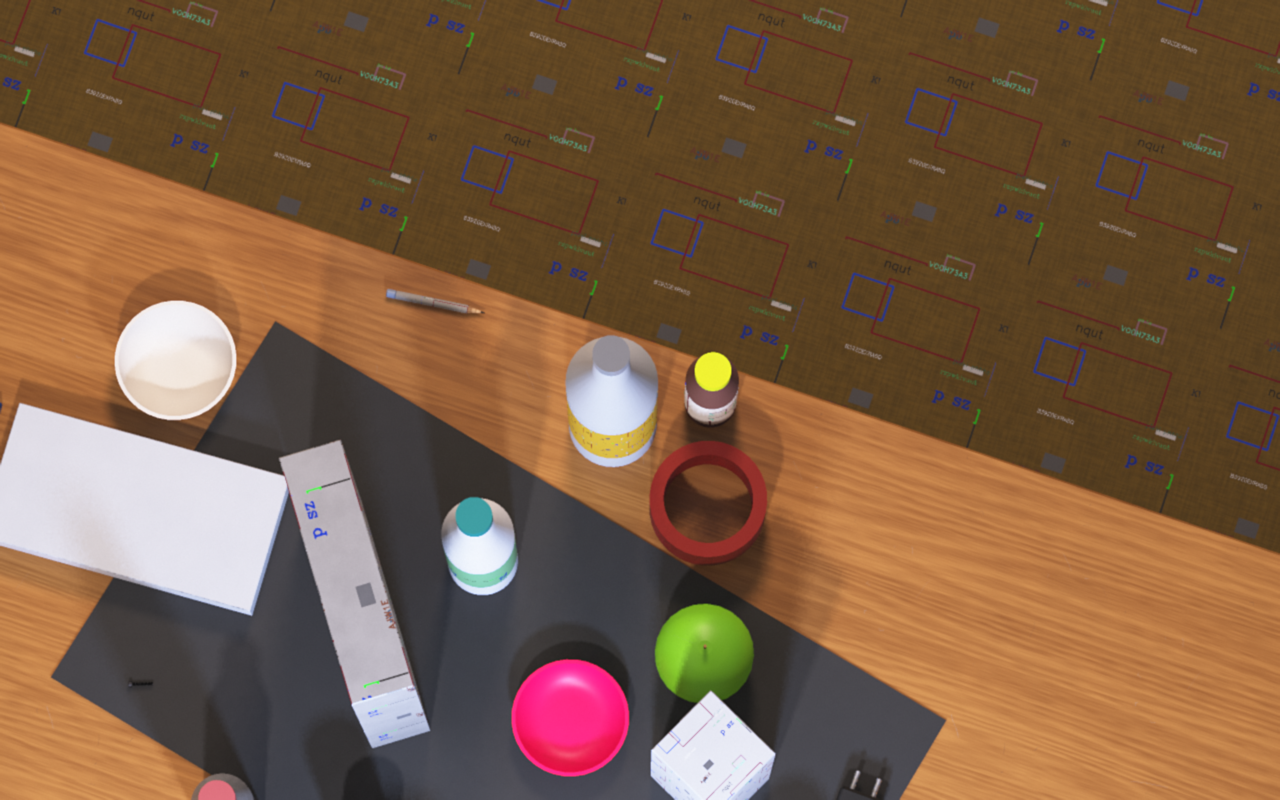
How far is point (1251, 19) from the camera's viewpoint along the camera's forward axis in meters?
4.990

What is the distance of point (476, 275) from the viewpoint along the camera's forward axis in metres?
4.936

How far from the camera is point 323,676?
3.974 meters

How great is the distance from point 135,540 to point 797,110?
1240 millimetres

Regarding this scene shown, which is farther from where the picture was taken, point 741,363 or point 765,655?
point 741,363

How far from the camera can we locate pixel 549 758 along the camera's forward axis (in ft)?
12.964

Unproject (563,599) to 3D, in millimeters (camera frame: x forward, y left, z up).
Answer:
(3987, 65, -170)

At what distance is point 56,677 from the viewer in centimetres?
397.4

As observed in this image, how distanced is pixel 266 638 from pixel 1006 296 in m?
1.225

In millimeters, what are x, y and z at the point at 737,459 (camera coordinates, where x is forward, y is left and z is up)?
(3963, -83, -50)

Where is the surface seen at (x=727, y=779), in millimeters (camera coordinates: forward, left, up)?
(3770, -71, -306)

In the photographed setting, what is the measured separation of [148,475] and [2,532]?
133mm

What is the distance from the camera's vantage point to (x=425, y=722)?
390.6cm

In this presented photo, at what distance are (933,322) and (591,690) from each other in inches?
42.26

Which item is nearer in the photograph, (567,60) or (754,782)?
(754,782)

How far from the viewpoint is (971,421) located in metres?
4.907

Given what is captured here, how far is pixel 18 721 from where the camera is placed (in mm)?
3968

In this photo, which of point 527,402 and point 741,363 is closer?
point 527,402

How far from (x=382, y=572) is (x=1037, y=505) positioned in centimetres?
56.4

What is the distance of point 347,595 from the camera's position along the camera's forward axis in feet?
12.109

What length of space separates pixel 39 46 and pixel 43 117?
78mm
